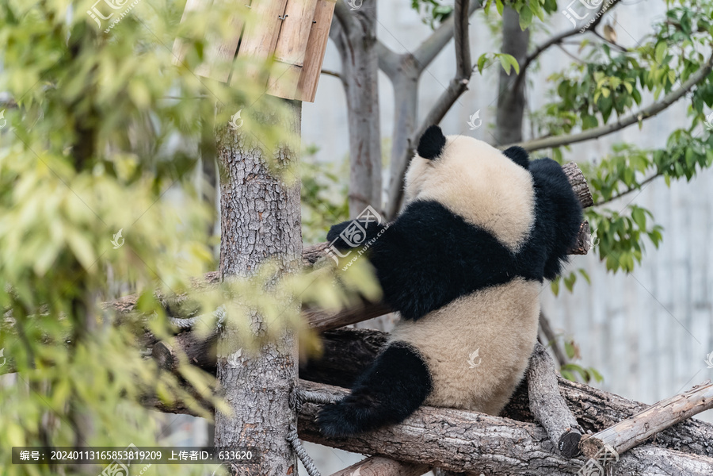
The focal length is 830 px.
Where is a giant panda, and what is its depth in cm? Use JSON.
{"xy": [460, 280], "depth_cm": 284.3}
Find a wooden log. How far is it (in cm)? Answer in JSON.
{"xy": [369, 308], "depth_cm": 303.2}
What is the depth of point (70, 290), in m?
1.860
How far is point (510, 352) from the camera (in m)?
2.878
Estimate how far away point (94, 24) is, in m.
1.802
